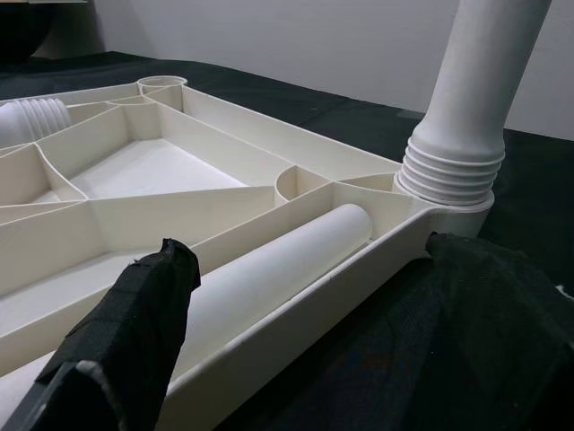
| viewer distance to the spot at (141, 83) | 41.5 cm |
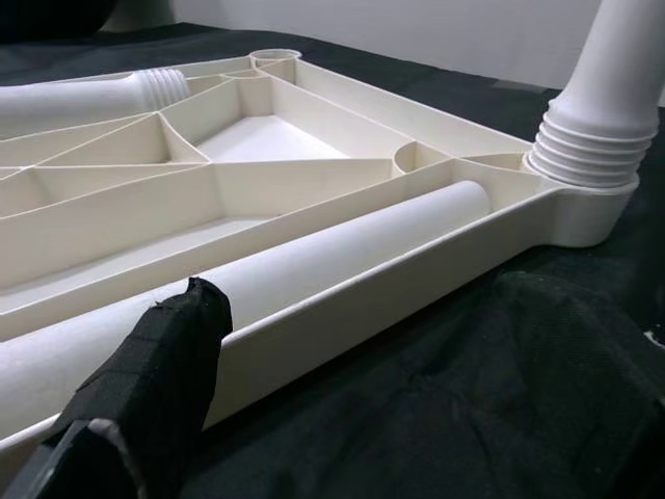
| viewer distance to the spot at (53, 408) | 11.0 cm |
